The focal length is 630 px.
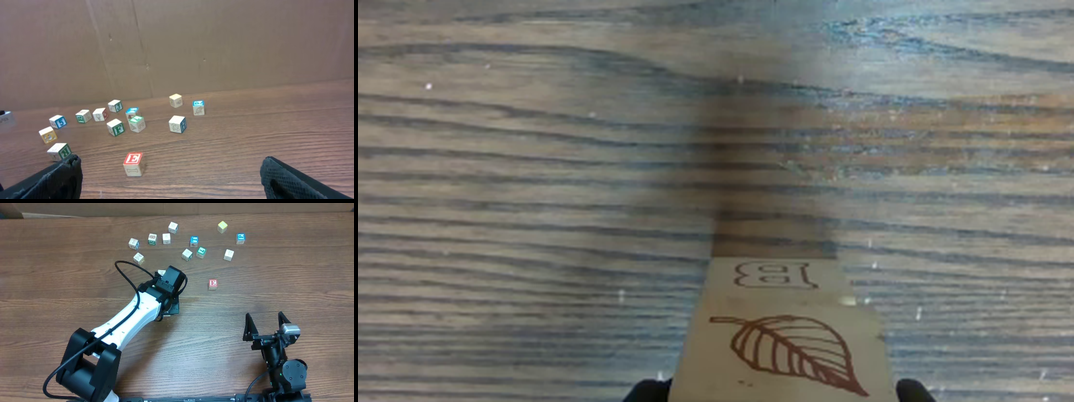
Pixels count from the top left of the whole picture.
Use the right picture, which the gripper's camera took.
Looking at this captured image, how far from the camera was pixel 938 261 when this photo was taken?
0.15 m

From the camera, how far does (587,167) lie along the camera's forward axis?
0.486 feet

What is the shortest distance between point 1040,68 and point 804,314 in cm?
8.3

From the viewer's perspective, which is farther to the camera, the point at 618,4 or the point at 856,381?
the point at 618,4

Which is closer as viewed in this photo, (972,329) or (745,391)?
(745,391)

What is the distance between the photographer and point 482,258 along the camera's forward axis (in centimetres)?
15.4

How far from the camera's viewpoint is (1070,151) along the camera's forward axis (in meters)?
0.14

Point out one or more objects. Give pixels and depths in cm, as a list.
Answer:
- pale wooden cube (783,359): 9.1 cm

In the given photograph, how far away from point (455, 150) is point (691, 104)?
5.6 cm

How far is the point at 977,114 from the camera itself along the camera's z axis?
0.14m

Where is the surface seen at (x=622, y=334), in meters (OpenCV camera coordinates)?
(-0.022, 0.033, 0.155)

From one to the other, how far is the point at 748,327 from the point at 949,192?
2.72 inches

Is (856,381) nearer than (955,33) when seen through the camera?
Yes

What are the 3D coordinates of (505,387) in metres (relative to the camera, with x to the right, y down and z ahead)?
(-0.051, 0.046, 0.159)

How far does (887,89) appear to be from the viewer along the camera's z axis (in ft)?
0.46

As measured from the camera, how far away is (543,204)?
0.494ft

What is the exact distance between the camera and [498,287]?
0.15 m

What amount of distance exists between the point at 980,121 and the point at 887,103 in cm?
2.2
